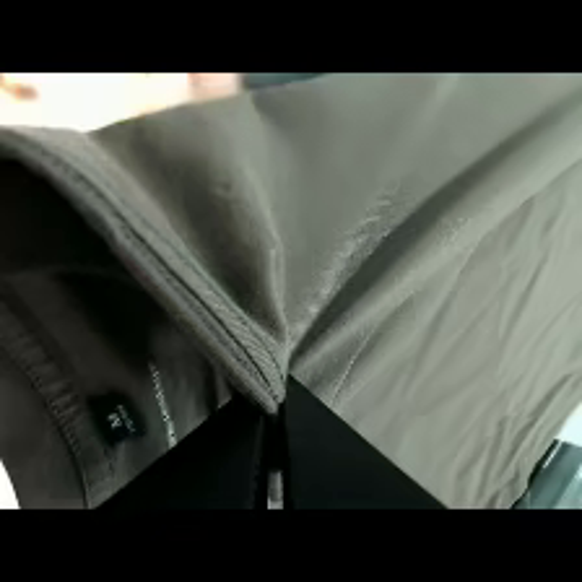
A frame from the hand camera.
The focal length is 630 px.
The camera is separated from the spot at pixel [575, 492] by 63.2cm.
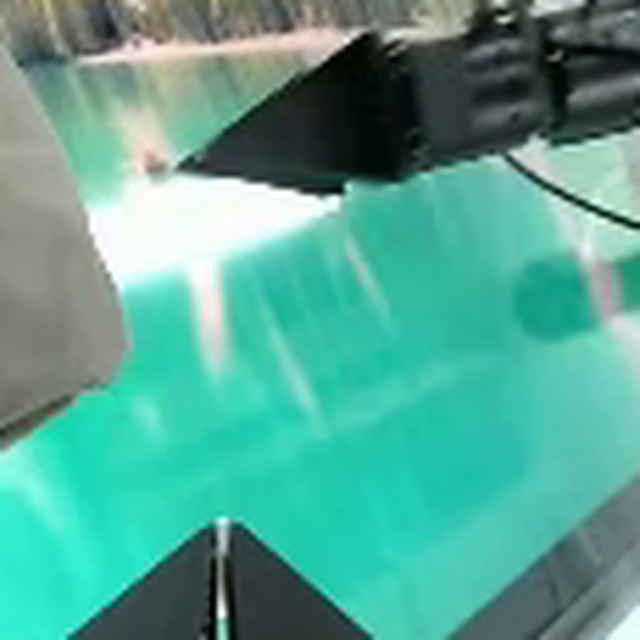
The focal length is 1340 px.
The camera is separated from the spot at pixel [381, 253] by 88.5cm.
